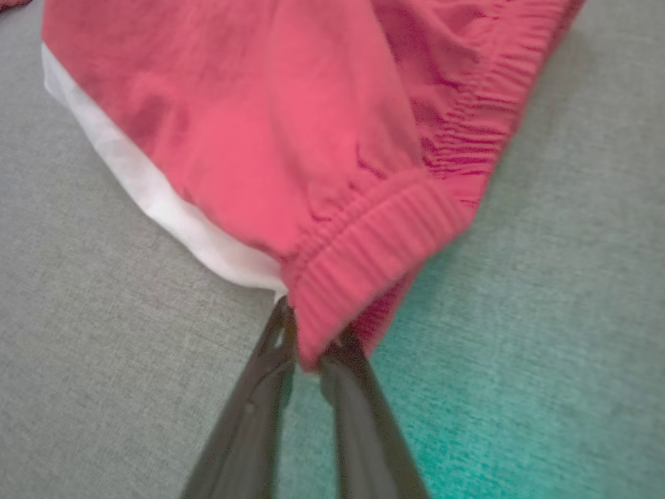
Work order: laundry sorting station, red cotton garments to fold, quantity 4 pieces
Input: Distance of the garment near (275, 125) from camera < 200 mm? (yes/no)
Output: yes
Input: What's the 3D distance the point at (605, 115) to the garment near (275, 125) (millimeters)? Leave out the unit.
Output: 123
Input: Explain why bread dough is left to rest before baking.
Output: Resting gives the yeast time to produce gas, which makes the dough rise and the bread lighter.
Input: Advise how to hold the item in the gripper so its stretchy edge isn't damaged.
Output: Pinch the gathered band gently and lift slowly so the elastic isn't overstretched.
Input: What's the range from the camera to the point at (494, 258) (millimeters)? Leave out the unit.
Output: 116
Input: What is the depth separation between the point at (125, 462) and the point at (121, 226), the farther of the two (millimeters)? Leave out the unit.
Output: 36
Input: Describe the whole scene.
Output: A gripper with two slim dark fingers is at the gathered edge of a pinkish-red garment with a white section along one side. The garment lies on a plain grey surface that has a teal tint toward the lower right. A bit of another reddish item shows in the top left corner.
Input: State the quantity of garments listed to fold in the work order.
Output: 4 pieces
